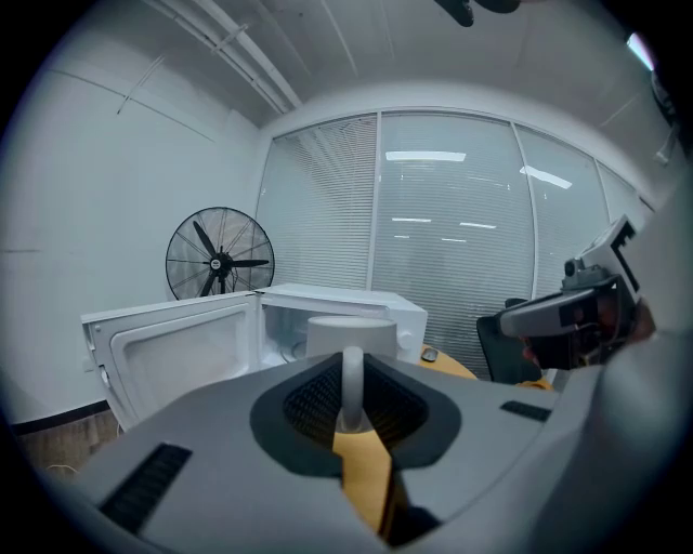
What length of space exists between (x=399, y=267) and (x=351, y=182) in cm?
69.1

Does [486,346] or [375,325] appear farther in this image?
[486,346]

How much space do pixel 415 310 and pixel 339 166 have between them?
3.922ft

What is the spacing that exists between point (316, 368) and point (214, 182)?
172.0 cm

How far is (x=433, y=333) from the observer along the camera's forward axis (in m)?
0.91

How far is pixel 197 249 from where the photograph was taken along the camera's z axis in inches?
33.39

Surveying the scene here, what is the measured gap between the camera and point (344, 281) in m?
1.09

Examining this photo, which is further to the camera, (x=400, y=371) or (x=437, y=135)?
(x=437, y=135)

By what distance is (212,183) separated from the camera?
104.3cm

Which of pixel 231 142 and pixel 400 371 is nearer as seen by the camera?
pixel 400 371

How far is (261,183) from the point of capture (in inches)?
51.70

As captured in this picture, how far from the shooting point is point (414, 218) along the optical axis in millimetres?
943

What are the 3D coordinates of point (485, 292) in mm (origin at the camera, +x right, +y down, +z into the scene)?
(829, 99, 818)

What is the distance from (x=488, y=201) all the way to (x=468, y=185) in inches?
6.64

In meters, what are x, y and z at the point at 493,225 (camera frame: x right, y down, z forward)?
(0.899, -0.316, 0.796)

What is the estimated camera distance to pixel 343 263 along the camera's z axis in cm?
109.2

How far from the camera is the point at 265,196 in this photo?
130.0 centimetres

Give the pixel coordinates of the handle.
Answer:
[352,384]
